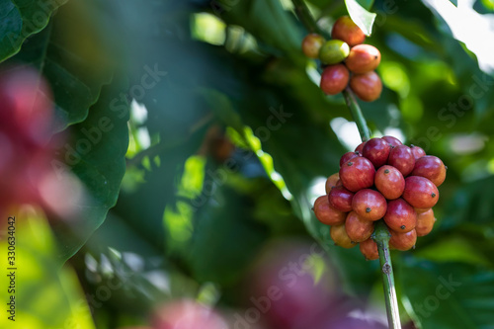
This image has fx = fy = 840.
1. How do the green leaf at pixel column 96, row 166 and the coffee cherry cluster at pixel column 381, row 195 compare, which is closer to the camera?
Comparing how far the green leaf at pixel column 96, row 166 and the coffee cherry cluster at pixel column 381, row 195 are from the camera, the nearer is the coffee cherry cluster.
2. Give me the width of the coffee cherry cluster at pixel column 381, row 195, please. (in centimetres) A rough figure will do.
The width of the coffee cherry cluster at pixel column 381, row 195 is 5 cm.
3. Judging by the image, how wide do you think the green coffee cherry at pixel column 333, row 51 is (centimetres)? A rough figure will do.
The green coffee cherry at pixel column 333, row 51 is roughly 1 cm across.
4. With the gripper opened to 3 cm, will the red coffee cherry at pixel column 400, row 216 fit between the fingers? (Y/N)
Y.
5. Which lies at a shorter distance from the camera: the green coffee cherry at pixel column 333, row 51 or the red coffee cherry at pixel column 400, row 216?
Looking at the green coffee cherry at pixel column 333, row 51 and the red coffee cherry at pixel column 400, row 216, the camera sits closer to the red coffee cherry.
